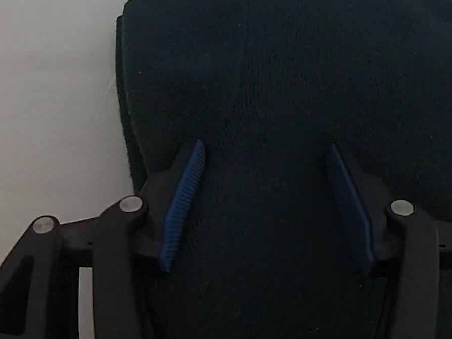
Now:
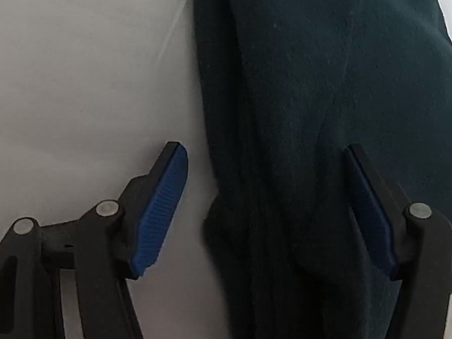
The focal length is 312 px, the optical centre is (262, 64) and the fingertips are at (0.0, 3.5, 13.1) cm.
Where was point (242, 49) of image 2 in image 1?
[130, 97]
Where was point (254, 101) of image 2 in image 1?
[133, 139]
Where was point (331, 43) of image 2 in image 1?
[210, 69]
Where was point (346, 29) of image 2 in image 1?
[234, 45]
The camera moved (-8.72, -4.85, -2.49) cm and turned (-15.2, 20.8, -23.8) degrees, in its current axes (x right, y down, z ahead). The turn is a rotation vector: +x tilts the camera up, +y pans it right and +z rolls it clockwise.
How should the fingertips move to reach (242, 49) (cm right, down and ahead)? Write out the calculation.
In image 1: (130, 97)
Lens distortion: significant, but it mostly cancels in the depth
Corrected for the turn = (130, 97) rotated by (15.2, -20.8, 23.8) degrees = (-25, -91)
Shift in x = -25 − 242 = -267 px
Pixels from centre = -25 − 262 = -287 px
Depth = (focal length × move right − pixels from centre × move ahead) ÷ shift = (312 × (-8.72) − (-287) × (-2.49)) ÷ (-267) = (-2720.64 − 714.63) ÷ (-267) = -3435.27 ÷ (-267) = 12.9 cm
Right of the camera = (x − centre x) × depth ÷ focal length = (242 − 262) × 12.9 ÷ 312 = -0.8 cm
Down from the camera = (y − centre y) × depth ÷ focal length = (49 − 64) × 12.9 ÷ 312 = -0.6 cm
From the fingertips = (right, down, depth) − fingertips = (-0.8, -0.6, 12.9) − (0.0, 3.5, 13.1) = (-0.8, -4.1, -0.2) cm
Would the fingertips close on that exact spot? no
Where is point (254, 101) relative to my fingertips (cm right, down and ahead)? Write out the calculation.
In image 1: (133, 139)
Lens distortion: significant, but it mostly cancels in the depth
Corrected for the turn = (133, 139) rotated by (15.2, -20.8, 23.8) degrees = (-35, -37)
Shift in x = -35 − 254 = -289 px
Pixels from centre = -35 − 262 = -297 px
Depth = (focal length × move right − pixels from centre × move ahead) ÷ shift = (312 × (-8.72) − (-297) × (-2.49)) ÷ (-289) = (-2720.64 − 739.53) ÷ (-289) = -3460.17 ÷ (-289) = 12.0 cm
Right of the camera = (x − centre x) × depth ÷ focal length = (254 − 262) × 12.0 ÷ 312 = -0.3 cm
Down from the camera = (y − centre y) × depth ÷ focal length = (101 − 64) × 12.0 ÷ 312 = 1.4 cm
From the fingertips = (right, down, depth) − fingertips = (-0.3, 1.4, 12.0) − (0.0, 3.5, 13.1) = (-0.3, -2.1, -1.1) cm
Would the fingertips close on that exact spot? no
